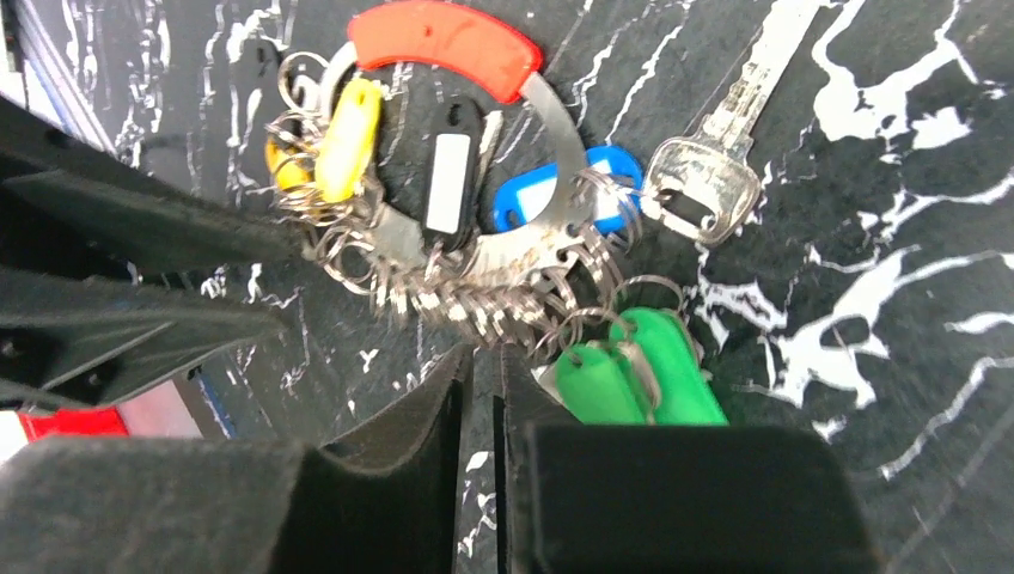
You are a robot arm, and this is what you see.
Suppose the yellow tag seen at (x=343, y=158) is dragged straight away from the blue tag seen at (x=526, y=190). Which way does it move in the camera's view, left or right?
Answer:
left
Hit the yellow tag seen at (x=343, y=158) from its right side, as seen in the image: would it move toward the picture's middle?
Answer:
no
